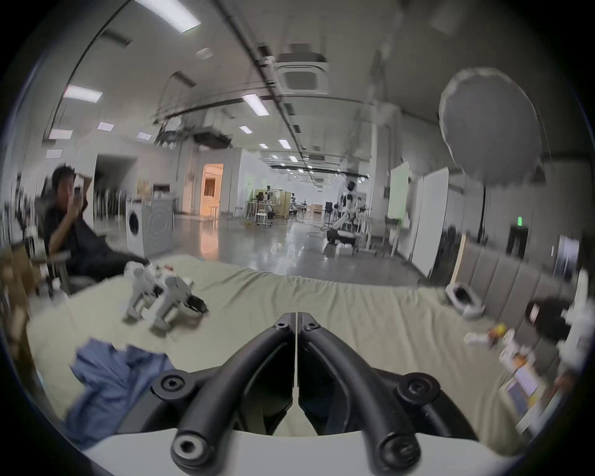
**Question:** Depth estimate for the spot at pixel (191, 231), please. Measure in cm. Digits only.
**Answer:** 398.9

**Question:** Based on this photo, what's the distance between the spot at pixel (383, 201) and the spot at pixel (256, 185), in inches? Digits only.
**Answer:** 193.8

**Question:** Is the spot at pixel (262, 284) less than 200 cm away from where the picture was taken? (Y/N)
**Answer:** Y

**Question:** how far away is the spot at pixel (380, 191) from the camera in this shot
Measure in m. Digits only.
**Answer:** 5.200

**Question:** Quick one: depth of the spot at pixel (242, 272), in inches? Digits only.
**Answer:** 38.6

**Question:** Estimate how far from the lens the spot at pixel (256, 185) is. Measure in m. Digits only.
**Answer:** 6.960

